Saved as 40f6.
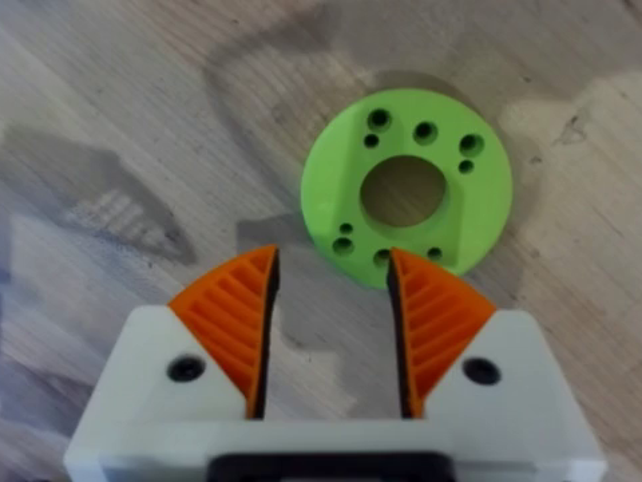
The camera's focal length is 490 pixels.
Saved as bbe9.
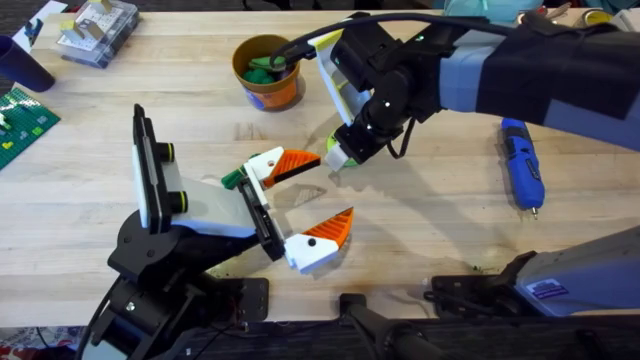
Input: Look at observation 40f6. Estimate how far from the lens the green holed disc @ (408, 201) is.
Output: Looking through the camera, the green holed disc @ (408, 201) is about 8.9 inches away.
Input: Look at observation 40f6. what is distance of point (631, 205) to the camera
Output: The camera is separated from point (631, 205) by 8.8 inches.
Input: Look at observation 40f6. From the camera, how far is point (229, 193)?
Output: The distance between the lens and point (229, 193) is 9.2 inches.
